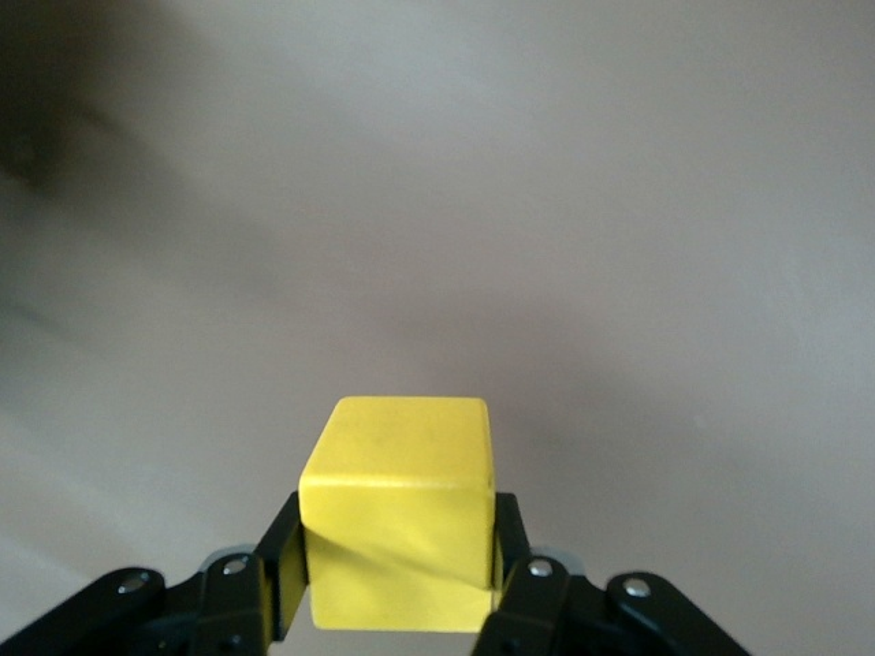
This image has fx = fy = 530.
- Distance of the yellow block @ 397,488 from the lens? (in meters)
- around 0.127 meters
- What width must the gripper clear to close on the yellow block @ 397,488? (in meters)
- around 0.047 meters
